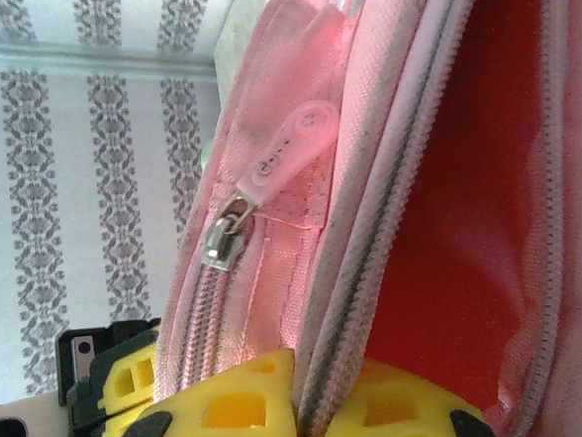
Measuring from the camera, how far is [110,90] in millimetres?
757

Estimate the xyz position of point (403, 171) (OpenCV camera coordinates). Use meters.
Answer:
(0.021, -0.008, 0.071)

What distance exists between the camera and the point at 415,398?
6.7cm

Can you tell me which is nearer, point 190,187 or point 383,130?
point 383,130

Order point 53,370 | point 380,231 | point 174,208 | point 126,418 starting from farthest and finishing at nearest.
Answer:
point 174,208 → point 53,370 → point 126,418 → point 380,231

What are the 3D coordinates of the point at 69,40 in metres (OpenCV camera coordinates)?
(-0.396, -0.319, 0.698)

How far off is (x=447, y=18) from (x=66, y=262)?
2.465 ft

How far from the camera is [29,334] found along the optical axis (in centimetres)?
64.3

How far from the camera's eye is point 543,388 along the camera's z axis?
100 millimetres

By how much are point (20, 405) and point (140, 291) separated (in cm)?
58.8

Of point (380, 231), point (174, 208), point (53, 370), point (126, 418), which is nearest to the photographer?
point (380, 231)

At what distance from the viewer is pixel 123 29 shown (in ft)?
2.26

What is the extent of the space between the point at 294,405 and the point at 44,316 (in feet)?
2.41

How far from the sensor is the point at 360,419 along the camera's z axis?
63mm

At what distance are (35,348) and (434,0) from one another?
0.77 m

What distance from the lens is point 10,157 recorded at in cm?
67.4

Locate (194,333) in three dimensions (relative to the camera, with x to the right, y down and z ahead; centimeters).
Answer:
(-2.7, 3.2, 10.9)

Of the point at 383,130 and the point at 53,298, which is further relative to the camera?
the point at 53,298

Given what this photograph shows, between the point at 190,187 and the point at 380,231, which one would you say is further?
the point at 190,187

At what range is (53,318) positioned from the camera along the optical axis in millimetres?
661

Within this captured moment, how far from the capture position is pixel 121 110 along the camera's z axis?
2.493ft

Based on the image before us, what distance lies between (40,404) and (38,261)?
0.59m

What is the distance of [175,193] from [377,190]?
74.9 cm
